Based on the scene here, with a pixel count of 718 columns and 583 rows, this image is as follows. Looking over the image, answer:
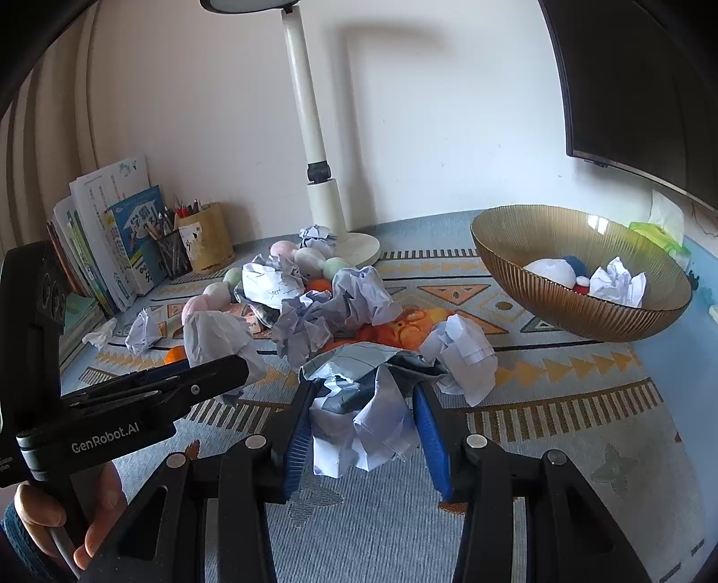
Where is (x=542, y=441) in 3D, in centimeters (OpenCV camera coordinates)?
(11.6, 8.0, 13.8)

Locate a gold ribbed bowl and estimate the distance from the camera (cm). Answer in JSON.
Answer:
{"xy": [553, 304], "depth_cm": 17.0}

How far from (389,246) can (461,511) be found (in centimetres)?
37.3

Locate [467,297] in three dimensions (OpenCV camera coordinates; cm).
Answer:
(11.4, -2.1, 28.2)

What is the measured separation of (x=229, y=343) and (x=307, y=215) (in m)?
0.372

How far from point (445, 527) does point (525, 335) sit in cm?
17.8

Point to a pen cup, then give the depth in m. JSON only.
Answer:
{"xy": [206, 243], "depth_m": 0.432}

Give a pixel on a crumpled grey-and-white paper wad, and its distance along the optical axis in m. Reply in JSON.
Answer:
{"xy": [359, 403], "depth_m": 0.103}

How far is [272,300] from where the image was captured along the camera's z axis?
0.838 feet

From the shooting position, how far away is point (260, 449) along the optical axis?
0.231ft

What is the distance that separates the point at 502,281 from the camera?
0.220 metres

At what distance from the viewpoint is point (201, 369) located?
128 mm

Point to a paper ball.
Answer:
(616, 282)

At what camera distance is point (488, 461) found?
2.53 inches

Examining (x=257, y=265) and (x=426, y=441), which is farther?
(x=257, y=265)

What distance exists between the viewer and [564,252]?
0.309 metres

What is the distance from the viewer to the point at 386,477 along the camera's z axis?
143 millimetres

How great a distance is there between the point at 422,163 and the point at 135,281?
0.596 metres

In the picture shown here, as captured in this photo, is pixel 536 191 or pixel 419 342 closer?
pixel 419 342

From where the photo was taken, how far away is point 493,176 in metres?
0.378

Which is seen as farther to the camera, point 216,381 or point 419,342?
point 419,342
